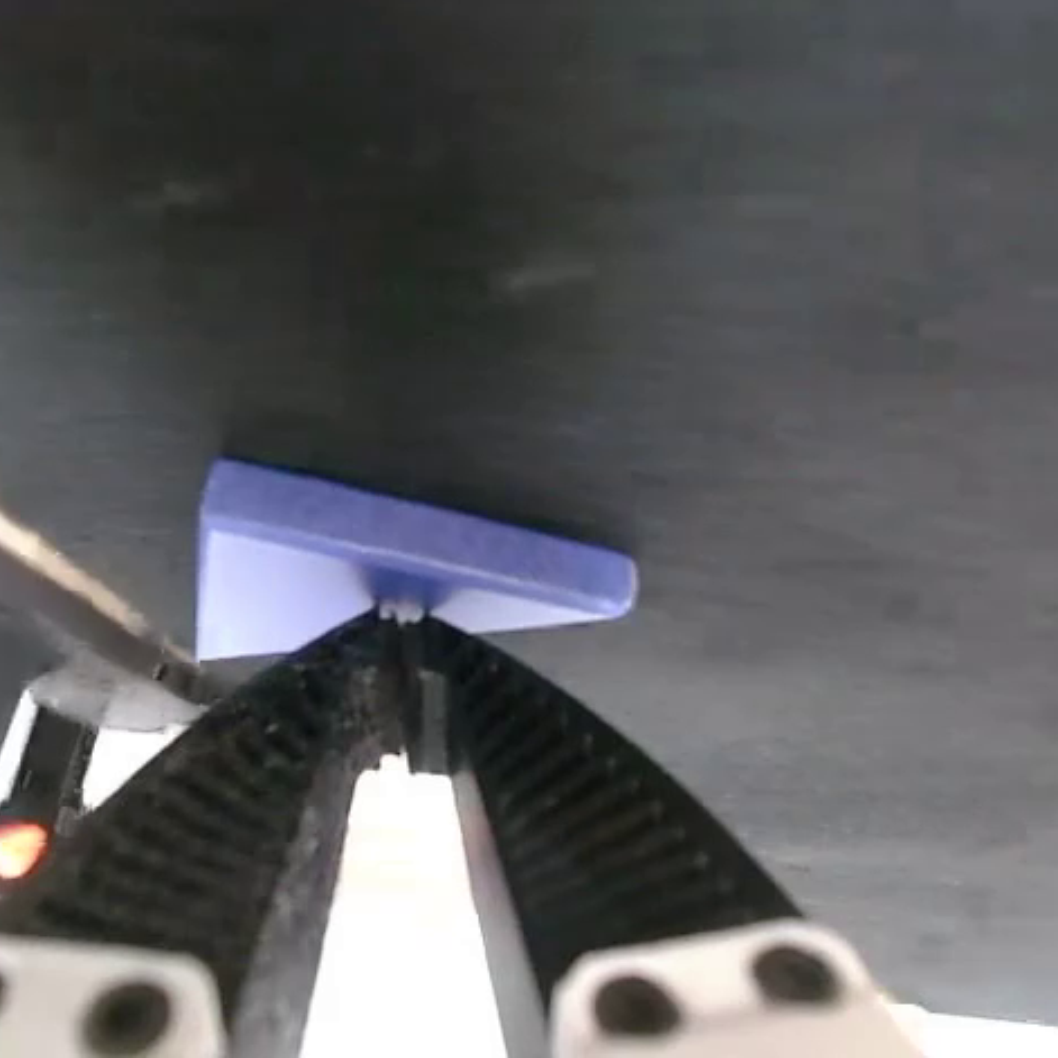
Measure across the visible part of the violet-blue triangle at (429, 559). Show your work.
Physical size: about 4.6 cm
Edge pixels: (198, 559), (632, 559)
Apparent size = 632 - 198 = 434 px
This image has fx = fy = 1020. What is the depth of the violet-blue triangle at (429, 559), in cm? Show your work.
Depth = focal length * physical size / apparent size = 1020 * 4.6 / 434 = 10.8 cm
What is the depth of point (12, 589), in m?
0.143
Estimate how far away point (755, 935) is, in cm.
8.0
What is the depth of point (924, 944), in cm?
32.8
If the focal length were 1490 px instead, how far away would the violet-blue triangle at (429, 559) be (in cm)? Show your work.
Depth = focal length * physical size / apparent size = 1490 * 4.6 / 434 = 15.8 cm
